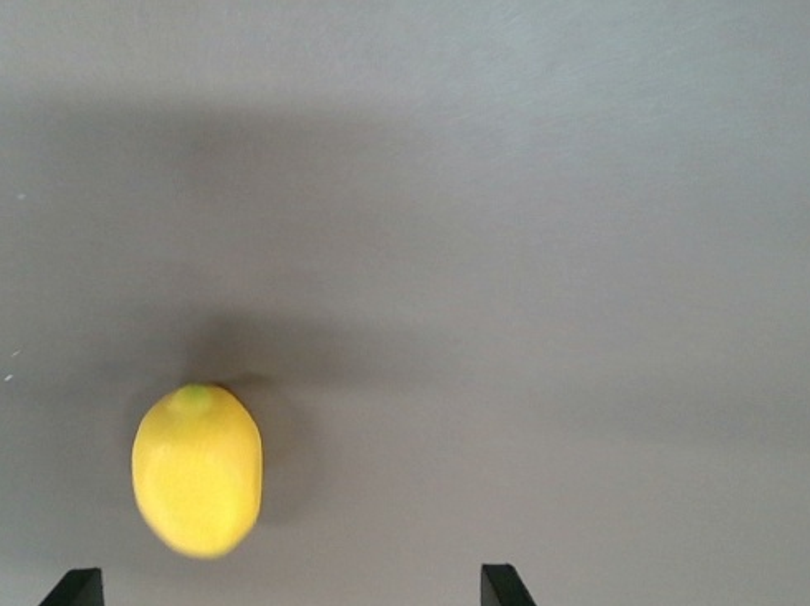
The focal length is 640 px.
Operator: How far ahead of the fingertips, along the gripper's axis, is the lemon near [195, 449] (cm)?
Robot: 13.6 centimeters.
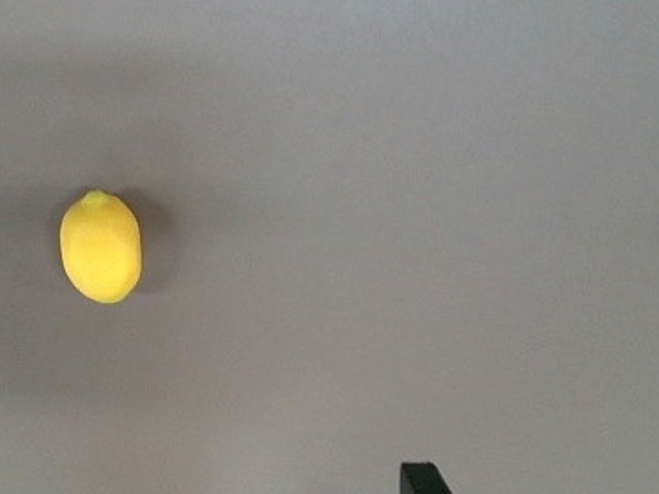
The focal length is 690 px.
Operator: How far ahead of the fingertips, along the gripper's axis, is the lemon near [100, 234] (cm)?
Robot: 36.2 centimeters.
